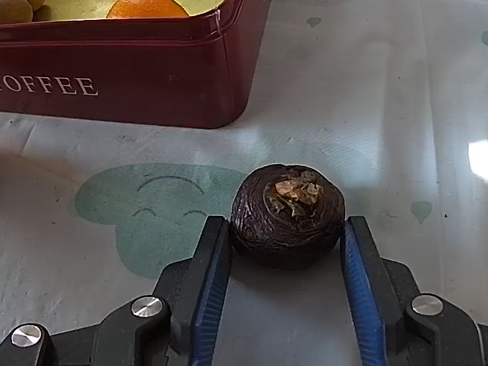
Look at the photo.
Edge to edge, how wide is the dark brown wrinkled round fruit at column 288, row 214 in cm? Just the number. 3.2
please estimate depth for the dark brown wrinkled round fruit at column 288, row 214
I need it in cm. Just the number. 11.1
